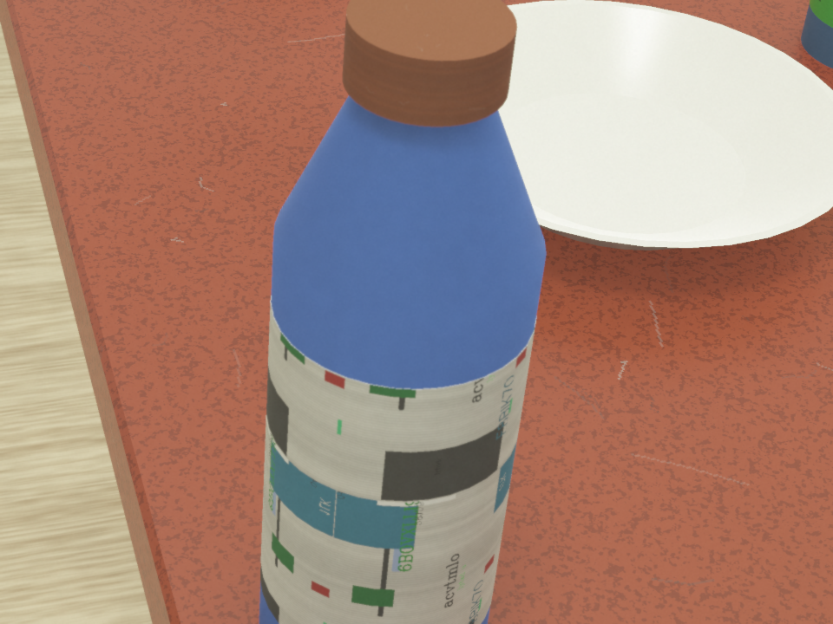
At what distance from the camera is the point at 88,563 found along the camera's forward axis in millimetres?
1327

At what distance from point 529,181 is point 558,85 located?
2.34 inches

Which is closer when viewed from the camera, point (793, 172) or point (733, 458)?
point (733, 458)

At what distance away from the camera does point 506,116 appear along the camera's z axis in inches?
22.32

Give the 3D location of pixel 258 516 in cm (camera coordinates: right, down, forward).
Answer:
(-3.9, 5.0, 41.7)

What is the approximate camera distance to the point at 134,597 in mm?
1304

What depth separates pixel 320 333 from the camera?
1.032 ft

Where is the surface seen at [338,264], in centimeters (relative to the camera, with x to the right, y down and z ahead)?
(-1.4, -0.9, 30.7)

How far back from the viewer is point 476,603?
367mm

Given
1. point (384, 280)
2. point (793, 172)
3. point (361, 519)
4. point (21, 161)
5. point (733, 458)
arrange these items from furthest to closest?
point (21, 161) → point (793, 172) → point (733, 458) → point (361, 519) → point (384, 280)

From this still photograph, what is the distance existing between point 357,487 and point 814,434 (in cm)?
17.3

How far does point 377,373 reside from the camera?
1.030 ft

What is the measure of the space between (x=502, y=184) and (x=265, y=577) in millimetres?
114

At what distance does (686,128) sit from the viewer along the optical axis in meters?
0.571

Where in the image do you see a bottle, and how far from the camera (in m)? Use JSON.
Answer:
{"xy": [400, 329], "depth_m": 0.307}

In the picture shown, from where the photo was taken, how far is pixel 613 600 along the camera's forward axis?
15.92 inches

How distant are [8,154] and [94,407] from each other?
0.411 m

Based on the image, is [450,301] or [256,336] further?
[256,336]
